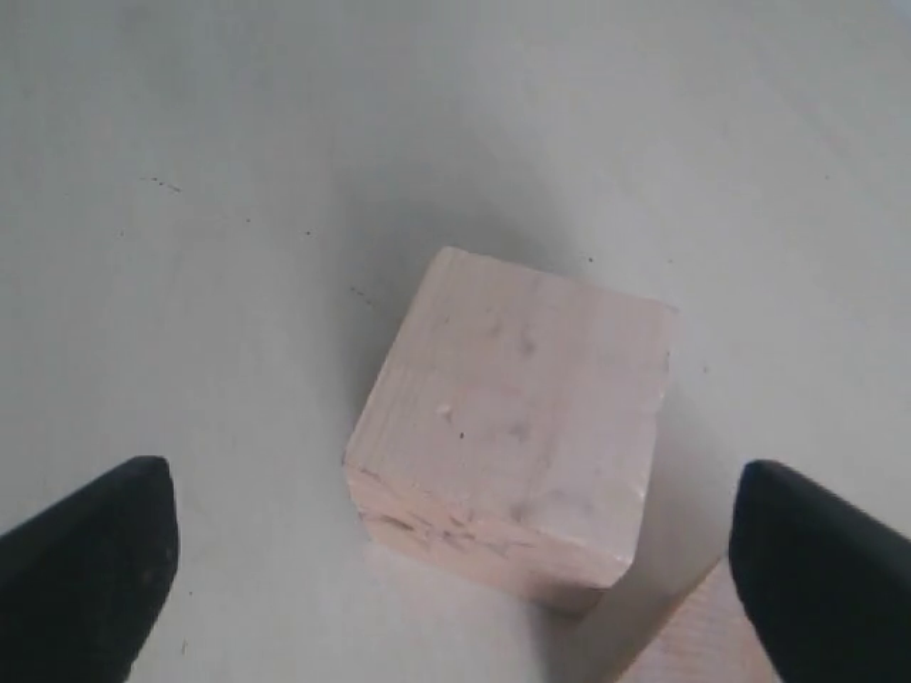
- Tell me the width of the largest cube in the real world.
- 0.074 metres
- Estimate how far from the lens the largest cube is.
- 0.179 metres
